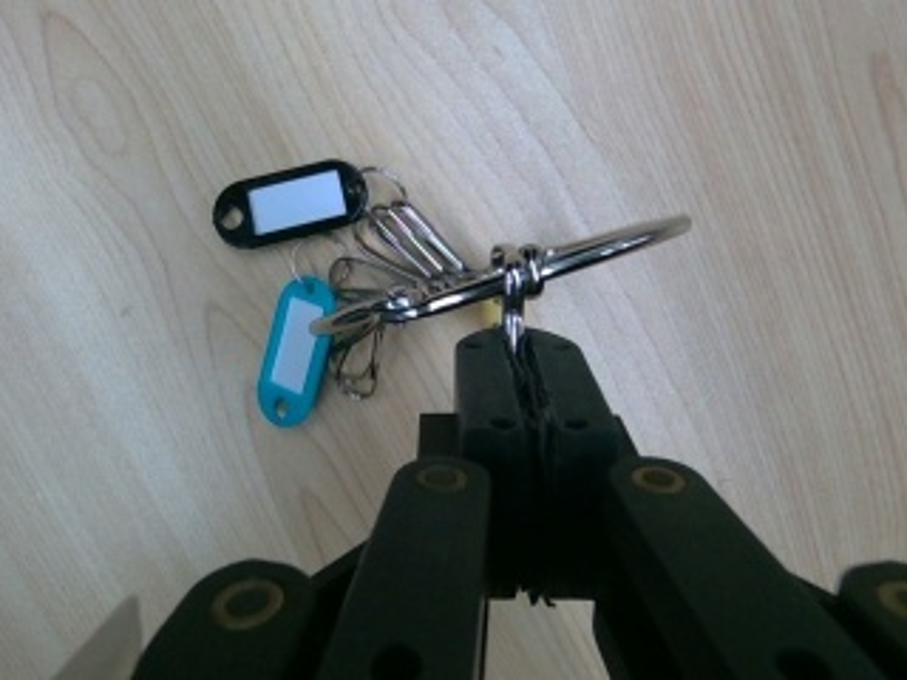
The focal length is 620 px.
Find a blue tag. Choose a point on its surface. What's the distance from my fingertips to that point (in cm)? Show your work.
Where the fingertips would meet: at (507, 375), depth ≈ 11.2 cm
Blue tag: at (293, 358), depth ≈ 18.9 cm
Ahead = object depth - fingertip depth = 18.9 - 11.2 = 7.7 cm
Right of the fingertips ≈ -5.9 cm
Down from the fingertips ≈ -0.1 cm
Straight-line distance = √(ahead² + right² + down²) = √(7.7² + (-5.9)² + (-0.1)²) = 9.7 cm
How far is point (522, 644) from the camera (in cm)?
21.8
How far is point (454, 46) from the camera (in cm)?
18.7
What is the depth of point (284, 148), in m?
0.189
